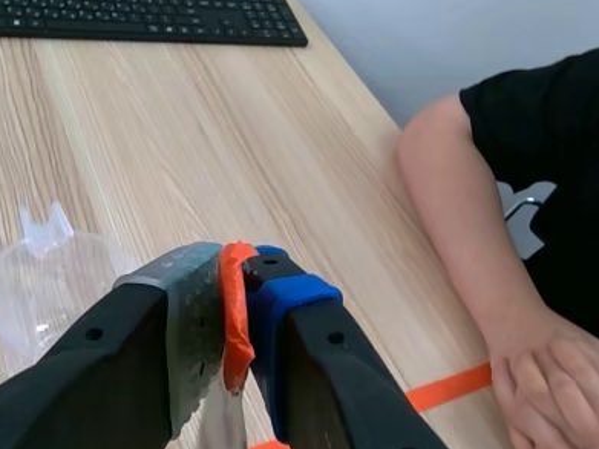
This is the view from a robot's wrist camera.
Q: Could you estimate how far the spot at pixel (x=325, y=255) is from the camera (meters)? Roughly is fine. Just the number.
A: 0.57
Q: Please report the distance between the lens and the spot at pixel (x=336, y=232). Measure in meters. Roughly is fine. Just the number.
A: 0.60
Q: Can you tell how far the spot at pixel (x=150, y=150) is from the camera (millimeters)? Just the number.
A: 594
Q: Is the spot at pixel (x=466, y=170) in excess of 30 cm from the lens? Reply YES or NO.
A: YES
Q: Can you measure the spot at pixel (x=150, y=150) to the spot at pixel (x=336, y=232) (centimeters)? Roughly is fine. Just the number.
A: 20
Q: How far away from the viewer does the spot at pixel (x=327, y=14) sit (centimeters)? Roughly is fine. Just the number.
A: 91
